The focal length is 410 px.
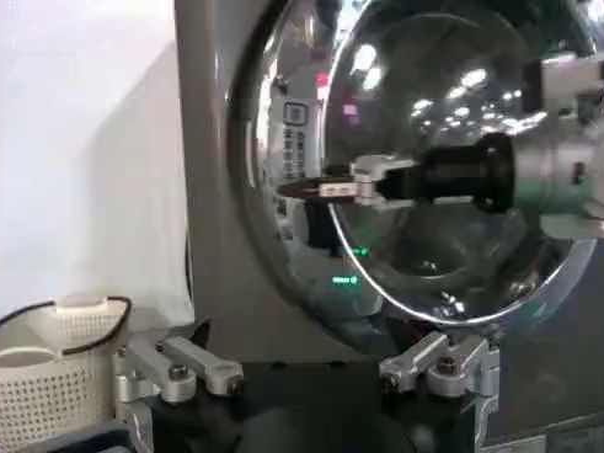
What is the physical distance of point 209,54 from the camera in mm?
466

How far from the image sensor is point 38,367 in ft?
2.316

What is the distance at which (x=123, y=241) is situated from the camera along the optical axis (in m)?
1.143

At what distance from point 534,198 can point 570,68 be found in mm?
102

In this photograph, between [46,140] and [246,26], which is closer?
[246,26]

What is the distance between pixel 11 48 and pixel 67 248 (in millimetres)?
538

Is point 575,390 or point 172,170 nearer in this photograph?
point 575,390

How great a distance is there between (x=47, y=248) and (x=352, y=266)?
0.993 meters

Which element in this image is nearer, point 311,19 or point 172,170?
point 311,19

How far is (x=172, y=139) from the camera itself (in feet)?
3.781

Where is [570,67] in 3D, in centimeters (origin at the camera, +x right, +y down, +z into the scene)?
(20.5, -12.2, 32.0)

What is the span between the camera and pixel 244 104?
0.477 metres

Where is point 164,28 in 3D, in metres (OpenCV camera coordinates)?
(-0.384, -0.548, 1.112)

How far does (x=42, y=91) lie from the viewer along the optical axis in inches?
41.26

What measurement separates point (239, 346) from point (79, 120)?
89.3 centimetres

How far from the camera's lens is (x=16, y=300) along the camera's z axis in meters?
1.086

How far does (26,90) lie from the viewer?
103.8 centimetres
